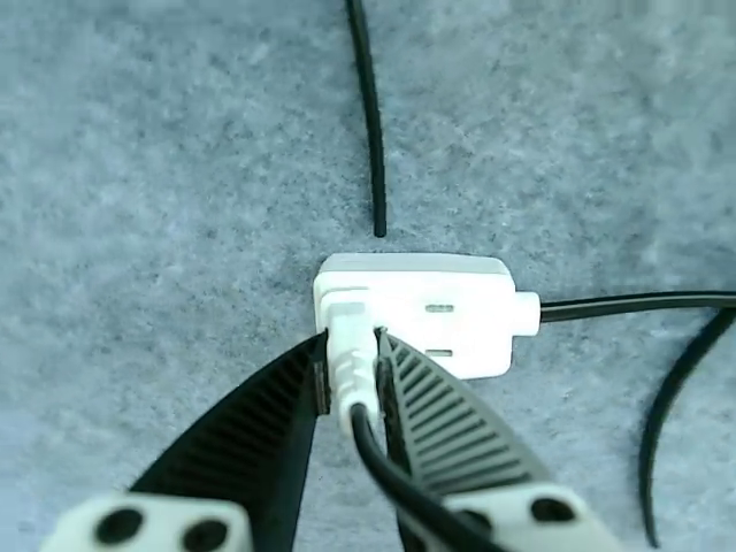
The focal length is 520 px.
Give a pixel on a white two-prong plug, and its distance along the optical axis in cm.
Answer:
(351, 370), 11.5 cm

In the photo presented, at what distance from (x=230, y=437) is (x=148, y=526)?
2.3 centimetres

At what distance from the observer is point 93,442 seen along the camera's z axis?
0.205m

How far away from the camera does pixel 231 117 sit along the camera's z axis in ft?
0.481

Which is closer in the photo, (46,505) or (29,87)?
(29,87)

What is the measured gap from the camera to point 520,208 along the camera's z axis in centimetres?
16.6

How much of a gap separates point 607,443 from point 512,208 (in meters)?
0.108

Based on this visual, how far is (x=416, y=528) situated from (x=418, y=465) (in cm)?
1.5

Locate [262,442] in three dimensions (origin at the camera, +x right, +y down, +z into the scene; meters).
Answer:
(-0.019, 0.029, 0.093)

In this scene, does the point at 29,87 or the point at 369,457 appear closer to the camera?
the point at 369,457

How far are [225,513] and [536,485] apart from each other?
1.84 inches

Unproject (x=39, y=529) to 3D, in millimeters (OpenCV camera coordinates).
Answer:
(-144, 111, 228)

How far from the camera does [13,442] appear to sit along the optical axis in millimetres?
203

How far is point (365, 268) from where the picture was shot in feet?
0.498

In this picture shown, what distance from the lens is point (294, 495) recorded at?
98 mm

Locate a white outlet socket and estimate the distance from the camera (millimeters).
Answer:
(443,314), 154 millimeters

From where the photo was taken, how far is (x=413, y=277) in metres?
0.151

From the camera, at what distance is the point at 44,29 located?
139 mm

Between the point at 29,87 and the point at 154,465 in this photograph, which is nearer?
the point at 154,465
